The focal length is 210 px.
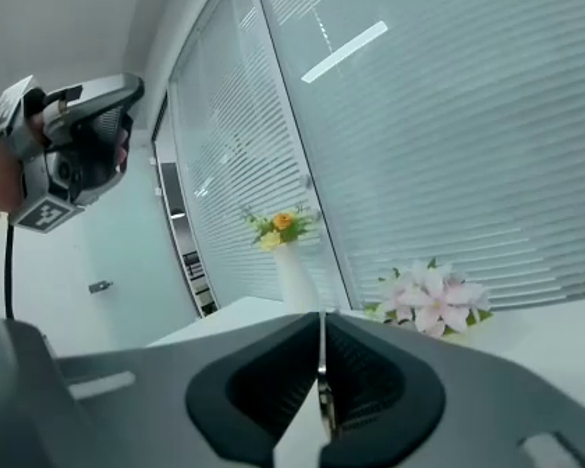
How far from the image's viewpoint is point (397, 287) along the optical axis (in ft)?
0.816

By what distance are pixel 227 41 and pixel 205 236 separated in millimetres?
1033

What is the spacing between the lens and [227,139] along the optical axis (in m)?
0.835

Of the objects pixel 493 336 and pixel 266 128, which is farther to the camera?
pixel 266 128

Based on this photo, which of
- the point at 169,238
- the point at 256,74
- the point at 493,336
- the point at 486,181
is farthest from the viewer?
the point at 169,238

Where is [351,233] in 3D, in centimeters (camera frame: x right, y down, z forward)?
(15.1, 0.0, 52.6)

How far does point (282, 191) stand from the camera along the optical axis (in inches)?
25.97

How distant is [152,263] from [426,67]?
7.950 feet

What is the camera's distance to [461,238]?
339 millimetres

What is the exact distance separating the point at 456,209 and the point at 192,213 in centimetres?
139.5

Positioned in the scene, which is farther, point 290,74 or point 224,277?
point 224,277

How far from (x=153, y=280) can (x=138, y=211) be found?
2.297 feet

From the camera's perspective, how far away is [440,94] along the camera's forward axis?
11.28 inches

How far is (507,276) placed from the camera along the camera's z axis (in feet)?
0.936

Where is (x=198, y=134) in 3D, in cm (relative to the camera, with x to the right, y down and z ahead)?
(-52.5, -52.7, 104.0)

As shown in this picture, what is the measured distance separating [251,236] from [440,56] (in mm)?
826

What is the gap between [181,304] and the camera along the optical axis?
203.3cm

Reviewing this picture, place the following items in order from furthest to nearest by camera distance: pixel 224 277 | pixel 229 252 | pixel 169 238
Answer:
pixel 169 238
pixel 224 277
pixel 229 252

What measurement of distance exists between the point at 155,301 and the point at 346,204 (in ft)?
7.047

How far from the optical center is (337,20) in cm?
37.1

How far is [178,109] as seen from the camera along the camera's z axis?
121.7 cm

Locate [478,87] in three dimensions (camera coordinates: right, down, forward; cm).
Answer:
(32.5, -25.7, 23.2)
